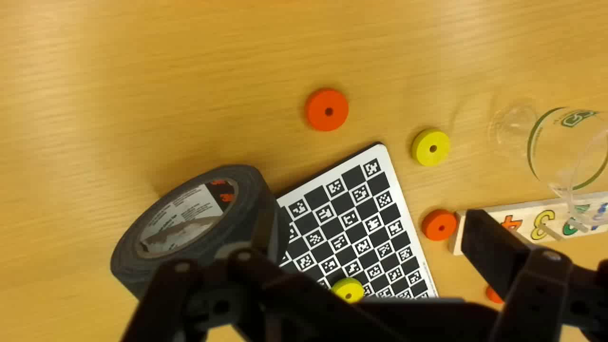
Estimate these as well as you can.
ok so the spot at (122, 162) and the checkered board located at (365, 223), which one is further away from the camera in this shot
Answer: checkered board located at (365, 223)
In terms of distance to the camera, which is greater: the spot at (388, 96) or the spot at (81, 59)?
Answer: spot at (388, 96)
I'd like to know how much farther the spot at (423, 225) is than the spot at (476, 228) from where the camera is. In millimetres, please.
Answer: 231
